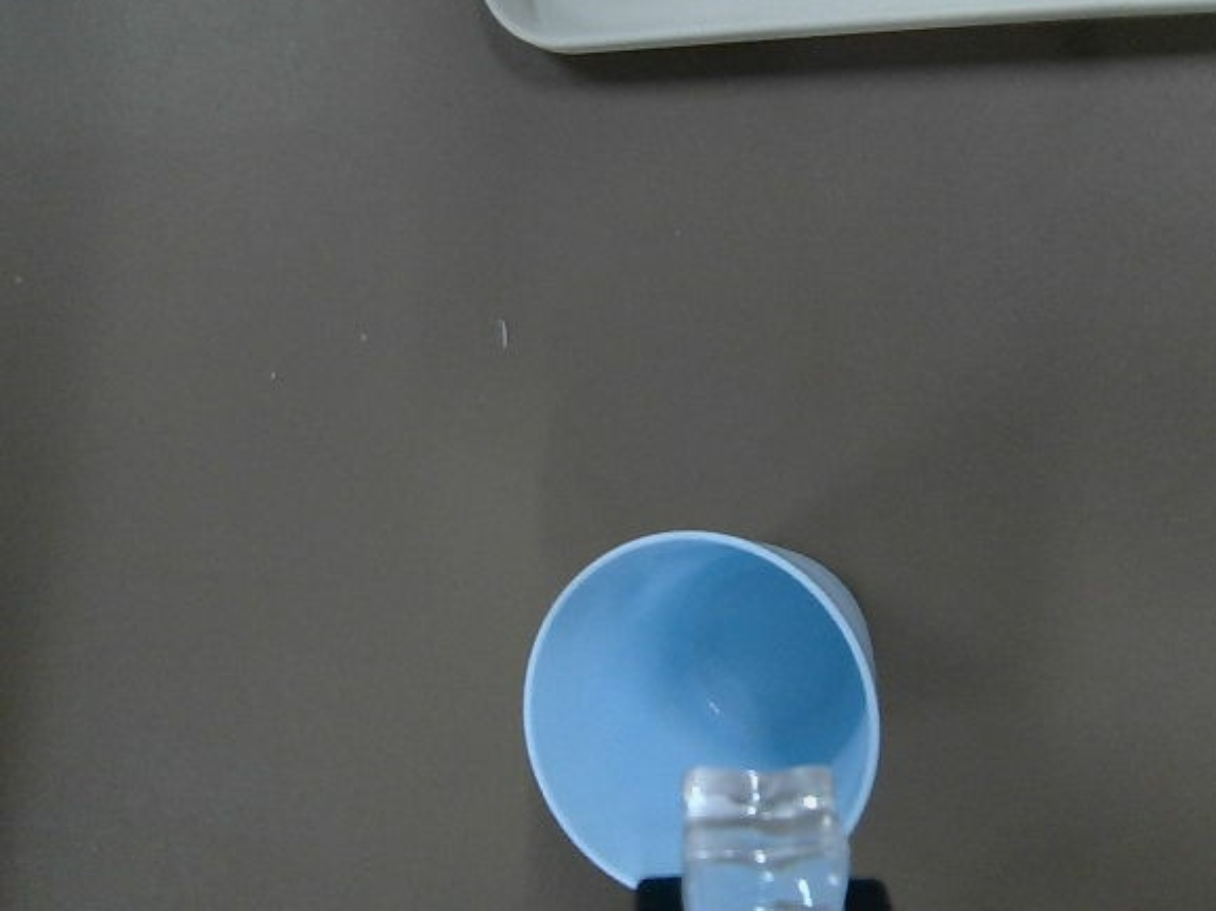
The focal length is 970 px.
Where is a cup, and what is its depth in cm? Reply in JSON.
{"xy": [699, 649], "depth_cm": 27.4}
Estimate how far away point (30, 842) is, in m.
0.36
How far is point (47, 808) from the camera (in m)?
0.36
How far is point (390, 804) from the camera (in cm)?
31.4
